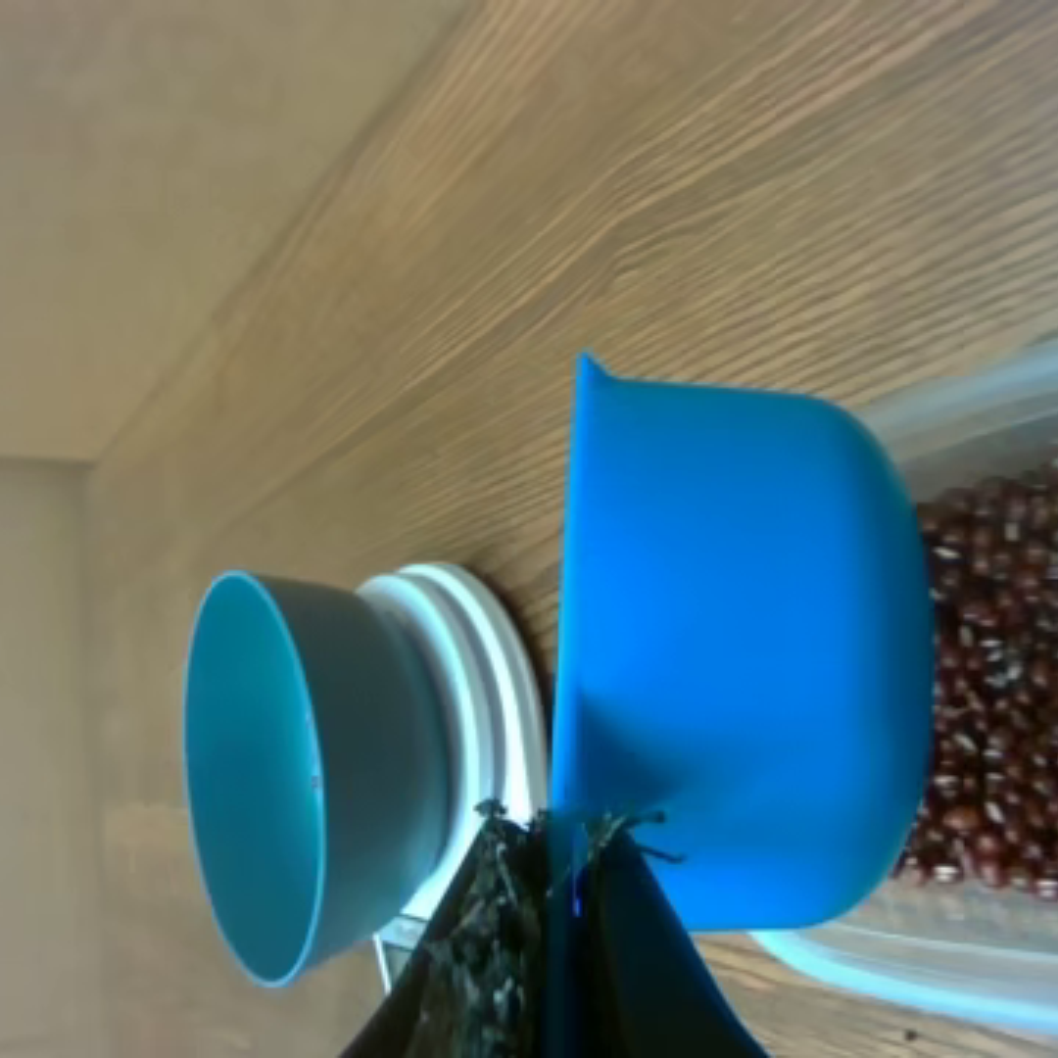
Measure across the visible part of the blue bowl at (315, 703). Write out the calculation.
Physical size ≈ 13.9 cm
Edges: (317, 586), (317, 962)
Size in pixels = 962 − 586 = 376 px
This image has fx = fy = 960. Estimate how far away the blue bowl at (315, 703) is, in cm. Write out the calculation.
Depth = focal length × physical size / size in pixels = 960 × 13.9 / 376 = 35.5 cm
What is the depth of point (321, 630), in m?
0.358
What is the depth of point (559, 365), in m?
0.392
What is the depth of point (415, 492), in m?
0.486
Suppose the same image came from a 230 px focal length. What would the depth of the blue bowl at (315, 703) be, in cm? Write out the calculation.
Depth = focal length × physical size / size in pixels = 230 × 13.9 / 376 = 8.5 cm
